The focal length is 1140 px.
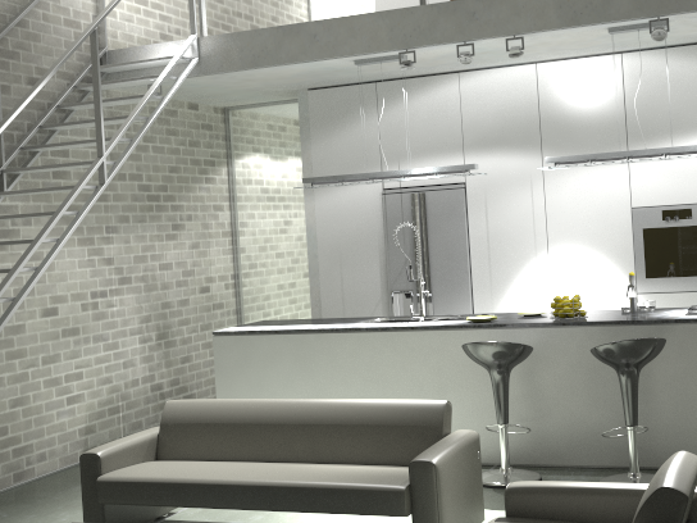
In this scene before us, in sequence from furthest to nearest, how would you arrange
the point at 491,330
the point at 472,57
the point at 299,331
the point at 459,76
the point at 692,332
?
1. the point at 459,76
2. the point at 472,57
3. the point at 299,331
4. the point at 491,330
5. the point at 692,332

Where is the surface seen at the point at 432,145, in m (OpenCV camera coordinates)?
(0.73, -1.01, 9.91)

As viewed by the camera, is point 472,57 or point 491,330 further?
point 472,57

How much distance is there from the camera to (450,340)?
7958mm

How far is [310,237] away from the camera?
10.4m

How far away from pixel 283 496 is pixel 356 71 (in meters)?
4.56

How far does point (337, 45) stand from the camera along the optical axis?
28.2 ft

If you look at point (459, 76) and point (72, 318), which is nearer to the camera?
point (72, 318)

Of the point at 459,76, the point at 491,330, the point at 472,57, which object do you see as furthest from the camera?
the point at 459,76

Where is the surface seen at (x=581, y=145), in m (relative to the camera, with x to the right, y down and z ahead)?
(1.92, -0.96, 9.45)

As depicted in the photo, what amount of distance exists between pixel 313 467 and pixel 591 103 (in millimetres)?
4568

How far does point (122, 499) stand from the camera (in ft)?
20.3

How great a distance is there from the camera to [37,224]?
27.8 feet

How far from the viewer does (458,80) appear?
980cm

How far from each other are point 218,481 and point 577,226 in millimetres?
4593

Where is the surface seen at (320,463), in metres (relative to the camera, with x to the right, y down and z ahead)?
(-0.16, 1.14, 6.43)

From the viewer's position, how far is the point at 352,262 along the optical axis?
1023cm

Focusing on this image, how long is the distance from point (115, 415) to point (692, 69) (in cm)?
543

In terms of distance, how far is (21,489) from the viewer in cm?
803

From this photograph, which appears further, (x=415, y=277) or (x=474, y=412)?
(x=415, y=277)

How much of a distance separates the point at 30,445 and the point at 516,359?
3618 millimetres

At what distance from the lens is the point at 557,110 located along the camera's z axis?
9.50 m

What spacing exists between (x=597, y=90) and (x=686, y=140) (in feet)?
2.67
